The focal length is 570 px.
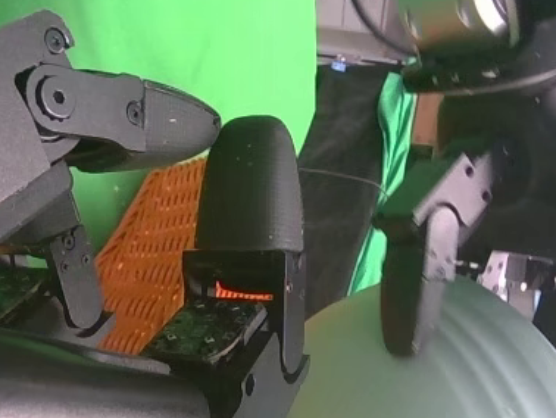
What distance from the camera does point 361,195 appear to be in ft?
3.705

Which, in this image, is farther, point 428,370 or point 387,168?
point 387,168

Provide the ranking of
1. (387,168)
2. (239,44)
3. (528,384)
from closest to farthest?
(528,384), (239,44), (387,168)

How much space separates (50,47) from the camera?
0.109 meters

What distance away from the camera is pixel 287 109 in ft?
2.417

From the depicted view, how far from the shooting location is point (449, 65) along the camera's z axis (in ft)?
0.896

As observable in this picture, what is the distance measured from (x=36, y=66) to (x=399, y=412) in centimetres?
19.0

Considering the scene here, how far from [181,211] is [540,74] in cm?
19.6

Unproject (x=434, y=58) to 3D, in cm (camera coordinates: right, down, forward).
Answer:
(7.1, -6.9, 27.8)

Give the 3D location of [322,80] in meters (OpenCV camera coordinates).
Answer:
(0.094, -0.279, 1.298)

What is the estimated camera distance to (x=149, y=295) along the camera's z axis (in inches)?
11.39

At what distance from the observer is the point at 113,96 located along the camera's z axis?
0.121 meters

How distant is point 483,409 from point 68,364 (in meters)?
0.186

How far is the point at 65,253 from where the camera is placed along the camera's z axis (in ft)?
0.528

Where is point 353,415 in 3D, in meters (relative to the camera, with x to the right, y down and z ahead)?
(0.031, 0.087, 0.238)

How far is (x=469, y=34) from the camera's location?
10.05 inches

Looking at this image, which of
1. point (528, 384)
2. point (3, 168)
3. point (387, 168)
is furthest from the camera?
point (387, 168)

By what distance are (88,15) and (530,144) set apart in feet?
0.763

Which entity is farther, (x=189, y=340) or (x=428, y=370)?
(x=428, y=370)

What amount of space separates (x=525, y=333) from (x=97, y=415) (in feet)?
0.669

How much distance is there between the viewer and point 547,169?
0.262 m

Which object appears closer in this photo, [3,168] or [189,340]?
[3,168]

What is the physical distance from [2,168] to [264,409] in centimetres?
7.9
